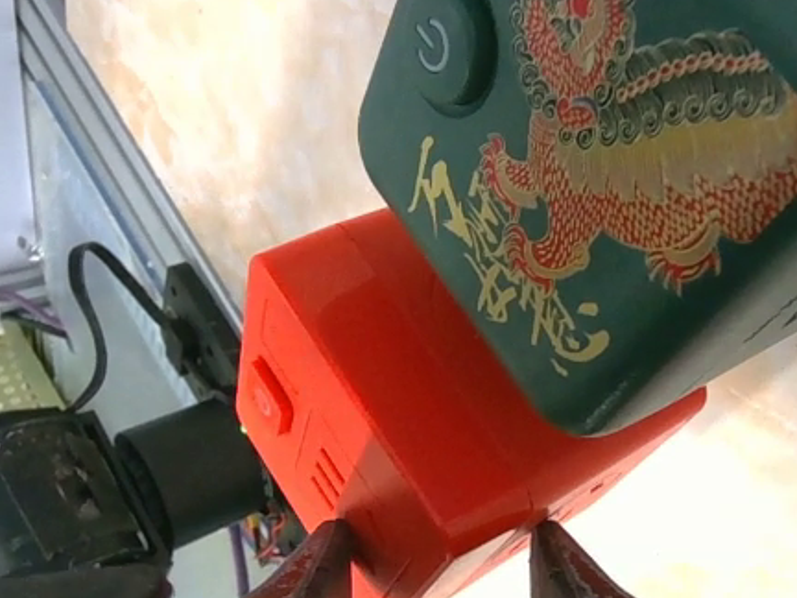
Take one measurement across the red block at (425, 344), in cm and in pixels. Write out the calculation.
Actual span ≈ 5.7 cm
Opposite edges: (345, 224), (542, 519)
Apparent span = √((542 - 345)² + (519 - 224)²) = 355 px
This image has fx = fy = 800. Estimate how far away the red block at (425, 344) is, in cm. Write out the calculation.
Distance from the camera = focal length × actual span / apparent span = 800 × 5.7 / 355 = 12.8 cm
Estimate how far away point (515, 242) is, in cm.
9.3
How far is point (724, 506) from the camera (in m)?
0.193
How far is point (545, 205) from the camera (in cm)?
8.7
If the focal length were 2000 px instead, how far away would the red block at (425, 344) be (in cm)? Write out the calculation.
Distance from the camera = focal length × actual span / apparent span = 2000 × 5.7 / 355 = 32.1 cm
